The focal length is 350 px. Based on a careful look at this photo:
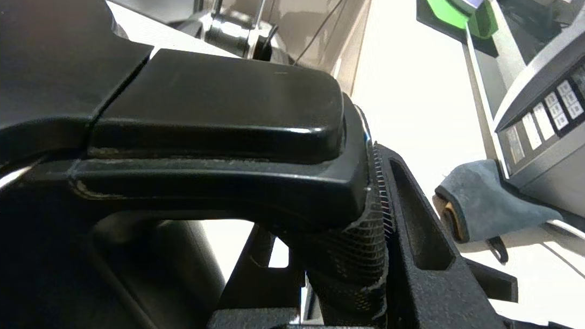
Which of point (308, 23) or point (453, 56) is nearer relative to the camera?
point (453, 56)

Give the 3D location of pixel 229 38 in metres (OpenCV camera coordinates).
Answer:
(-0.205, -0.412, 1.163)

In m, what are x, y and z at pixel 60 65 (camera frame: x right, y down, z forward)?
(-0.047, -0.020, 0.073)

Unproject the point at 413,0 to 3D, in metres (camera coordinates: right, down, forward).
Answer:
(0.294, -0.398, 0.833)

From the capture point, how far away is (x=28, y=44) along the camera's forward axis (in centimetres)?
7.7

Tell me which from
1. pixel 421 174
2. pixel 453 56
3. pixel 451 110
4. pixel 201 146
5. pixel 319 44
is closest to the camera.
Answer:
pixel 201 146

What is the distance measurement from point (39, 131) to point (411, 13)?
87.4cm

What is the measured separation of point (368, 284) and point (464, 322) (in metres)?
0.02

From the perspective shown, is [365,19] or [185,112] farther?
[365,19]

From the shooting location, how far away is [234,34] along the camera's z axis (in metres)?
1.16

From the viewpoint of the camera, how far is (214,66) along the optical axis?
8.3 centimetres

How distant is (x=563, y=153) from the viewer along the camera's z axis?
41.9 centimetres

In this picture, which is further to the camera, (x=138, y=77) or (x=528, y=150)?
(x=528, y=150)

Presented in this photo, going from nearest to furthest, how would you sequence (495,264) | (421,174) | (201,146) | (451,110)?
1. (201,146)
2. (495,264)
3. (421,174)
4. (451,110)

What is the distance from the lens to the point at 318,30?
5.110ft

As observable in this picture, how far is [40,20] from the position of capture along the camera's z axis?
0.08m

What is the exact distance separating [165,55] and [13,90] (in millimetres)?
30

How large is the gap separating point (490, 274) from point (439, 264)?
274 millimetres

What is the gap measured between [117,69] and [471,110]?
0.68 metres

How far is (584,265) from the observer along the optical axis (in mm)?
466

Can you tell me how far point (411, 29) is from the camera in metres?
0.76

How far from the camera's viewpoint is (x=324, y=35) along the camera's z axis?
154.7cm
